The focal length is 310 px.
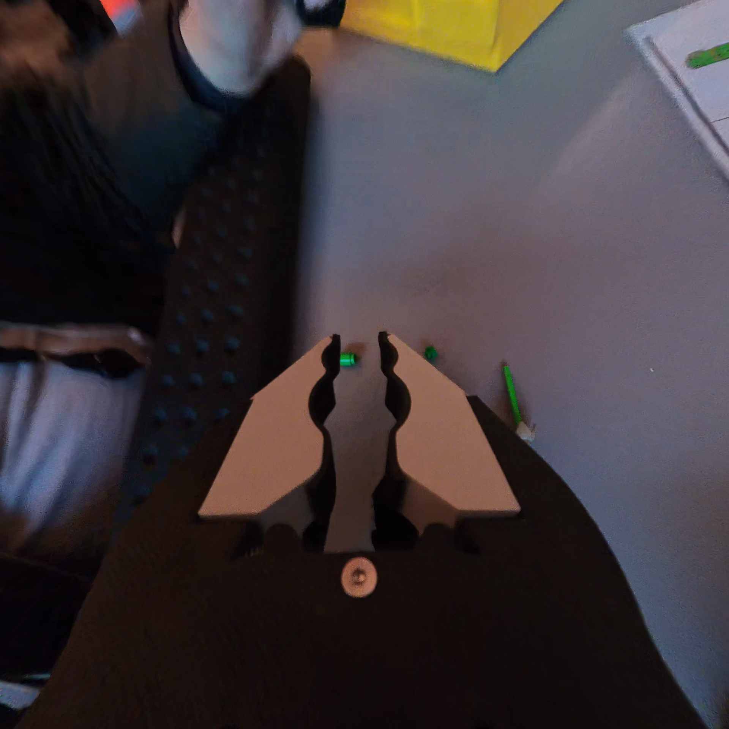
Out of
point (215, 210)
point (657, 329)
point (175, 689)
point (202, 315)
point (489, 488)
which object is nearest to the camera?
point (175, 689)

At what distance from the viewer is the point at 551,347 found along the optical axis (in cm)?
16.1

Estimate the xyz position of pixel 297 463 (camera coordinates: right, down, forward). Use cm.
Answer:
(-1.6, 2.4, 7.4)

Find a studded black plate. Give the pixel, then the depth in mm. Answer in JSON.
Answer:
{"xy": [221, 276], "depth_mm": 206}

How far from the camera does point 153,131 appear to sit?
235 mm

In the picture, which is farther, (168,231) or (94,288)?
(168,231)

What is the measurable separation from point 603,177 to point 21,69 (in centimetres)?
45.7

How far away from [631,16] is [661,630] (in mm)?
355

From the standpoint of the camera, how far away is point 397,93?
0.798ft

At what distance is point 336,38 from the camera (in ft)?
0.930

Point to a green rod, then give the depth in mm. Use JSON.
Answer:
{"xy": [512, 392], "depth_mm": 155}

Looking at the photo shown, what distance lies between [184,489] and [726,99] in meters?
0.319

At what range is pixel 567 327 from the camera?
162 mm

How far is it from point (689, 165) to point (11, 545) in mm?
506

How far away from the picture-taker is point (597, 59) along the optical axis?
0.203 metres

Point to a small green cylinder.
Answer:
[347, 358]

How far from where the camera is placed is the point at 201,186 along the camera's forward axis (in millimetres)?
241

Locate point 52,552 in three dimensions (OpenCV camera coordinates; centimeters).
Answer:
(-25.3, 15.2, 24.8)

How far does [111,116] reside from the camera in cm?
23.7

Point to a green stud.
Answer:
(431, 352)

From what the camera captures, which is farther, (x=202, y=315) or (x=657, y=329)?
(x=202, y=315)
